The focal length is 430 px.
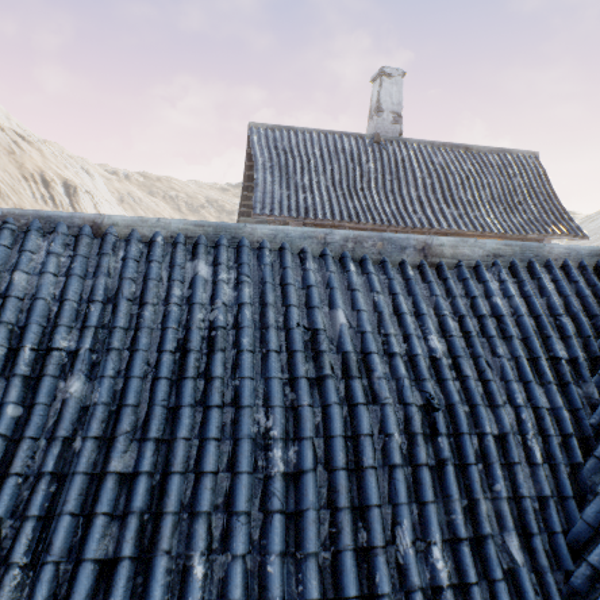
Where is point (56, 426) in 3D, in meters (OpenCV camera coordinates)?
(-1.54, 0.79, 2.73)

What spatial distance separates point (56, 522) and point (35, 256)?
6.13 ft

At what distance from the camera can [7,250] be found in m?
3.17

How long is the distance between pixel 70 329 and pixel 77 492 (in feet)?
3.52

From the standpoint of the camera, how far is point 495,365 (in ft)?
11.9

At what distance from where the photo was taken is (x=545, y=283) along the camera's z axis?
4153 millimetres

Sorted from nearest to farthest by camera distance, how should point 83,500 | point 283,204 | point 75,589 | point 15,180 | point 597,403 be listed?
1. point 75,589
2. point 83,500
3. point 597,403
4. point 283,204
5. point 15,180

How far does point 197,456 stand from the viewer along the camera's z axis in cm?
285

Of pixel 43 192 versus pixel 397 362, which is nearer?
pixel 397 362

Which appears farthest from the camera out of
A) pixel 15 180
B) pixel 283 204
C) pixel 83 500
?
pixel 15 180

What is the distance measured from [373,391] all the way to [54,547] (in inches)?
85.1

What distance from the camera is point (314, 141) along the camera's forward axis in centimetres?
1330

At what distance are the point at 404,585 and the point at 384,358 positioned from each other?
1402 millimetres

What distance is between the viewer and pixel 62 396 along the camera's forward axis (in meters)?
2.83

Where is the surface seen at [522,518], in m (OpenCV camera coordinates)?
(1.46, 1.43, 3.13)

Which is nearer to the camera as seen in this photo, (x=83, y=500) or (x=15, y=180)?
(x=83, y=500)

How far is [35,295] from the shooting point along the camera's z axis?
10.00ft

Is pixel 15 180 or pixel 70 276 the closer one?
pixel 70 276

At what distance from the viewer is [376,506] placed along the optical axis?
2888 mm

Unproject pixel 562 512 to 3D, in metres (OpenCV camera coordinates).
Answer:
(1.78, 1.43, 3.23)

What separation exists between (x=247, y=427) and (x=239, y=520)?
531 millimetres

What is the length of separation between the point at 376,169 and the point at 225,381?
11593 mm

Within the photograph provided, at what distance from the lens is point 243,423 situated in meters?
2.96
